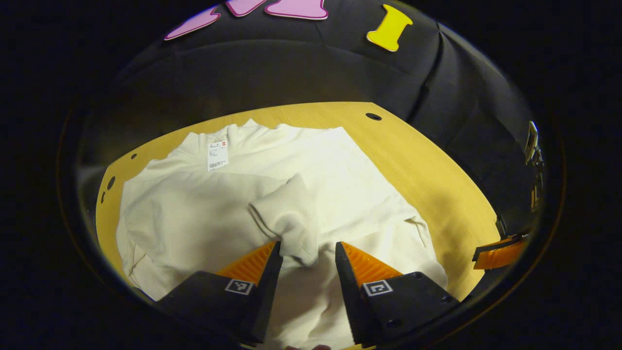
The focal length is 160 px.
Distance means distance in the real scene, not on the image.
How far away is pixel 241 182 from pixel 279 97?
30.9 cm

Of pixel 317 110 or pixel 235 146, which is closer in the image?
pixel 235 146

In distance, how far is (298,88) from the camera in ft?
1.181

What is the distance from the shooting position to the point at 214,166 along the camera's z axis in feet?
0.722

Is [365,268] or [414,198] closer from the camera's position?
[365,268]

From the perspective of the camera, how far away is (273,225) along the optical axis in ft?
0.541

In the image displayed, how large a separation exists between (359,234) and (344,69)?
45.0 centimetres

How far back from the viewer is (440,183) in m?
0.246

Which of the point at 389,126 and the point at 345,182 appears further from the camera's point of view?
the point at 389,126

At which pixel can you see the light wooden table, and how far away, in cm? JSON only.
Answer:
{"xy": [437, 180], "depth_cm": 25.0}

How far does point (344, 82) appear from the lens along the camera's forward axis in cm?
38.0

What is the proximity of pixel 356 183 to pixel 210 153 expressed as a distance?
0.255 m

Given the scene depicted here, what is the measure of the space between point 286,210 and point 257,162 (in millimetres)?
108

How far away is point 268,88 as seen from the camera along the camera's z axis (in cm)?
32.9

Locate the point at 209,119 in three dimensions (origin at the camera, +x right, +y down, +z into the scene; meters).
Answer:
(-0.283, -0.187, 0.342)

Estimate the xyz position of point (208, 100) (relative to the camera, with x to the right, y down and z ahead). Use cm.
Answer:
(-25.4, -21.9, 28.3)

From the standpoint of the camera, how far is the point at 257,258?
103mm

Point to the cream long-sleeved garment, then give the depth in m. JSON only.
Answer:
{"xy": [204, 214], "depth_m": 0.171}

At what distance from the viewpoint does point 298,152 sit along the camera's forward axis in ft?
0.843
